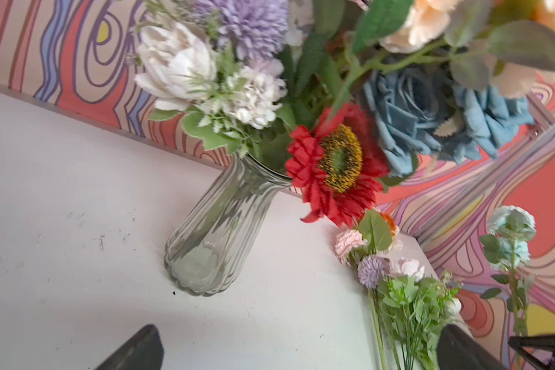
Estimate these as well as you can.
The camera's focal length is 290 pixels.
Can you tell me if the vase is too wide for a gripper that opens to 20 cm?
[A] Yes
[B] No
B
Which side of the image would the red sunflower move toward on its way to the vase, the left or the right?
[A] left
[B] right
A
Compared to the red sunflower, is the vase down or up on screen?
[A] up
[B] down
B
